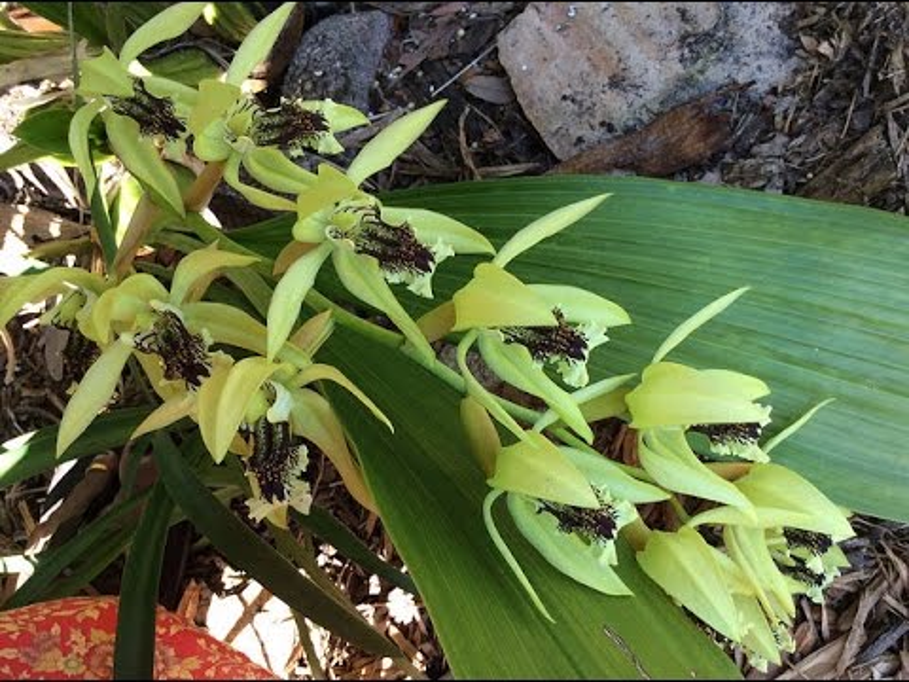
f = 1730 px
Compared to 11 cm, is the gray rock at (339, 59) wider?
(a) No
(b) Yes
(a)
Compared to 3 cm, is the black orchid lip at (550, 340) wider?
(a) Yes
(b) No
(b)
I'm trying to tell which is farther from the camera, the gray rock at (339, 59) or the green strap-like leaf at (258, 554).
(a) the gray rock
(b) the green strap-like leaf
(a)
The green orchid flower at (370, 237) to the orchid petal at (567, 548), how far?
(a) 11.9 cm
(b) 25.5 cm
(a)
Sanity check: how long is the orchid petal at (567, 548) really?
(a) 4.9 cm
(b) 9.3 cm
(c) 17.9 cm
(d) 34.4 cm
(a)
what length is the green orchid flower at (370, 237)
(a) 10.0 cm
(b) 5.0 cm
(a)
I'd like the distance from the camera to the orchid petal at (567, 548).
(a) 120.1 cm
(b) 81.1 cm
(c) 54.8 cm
(c)
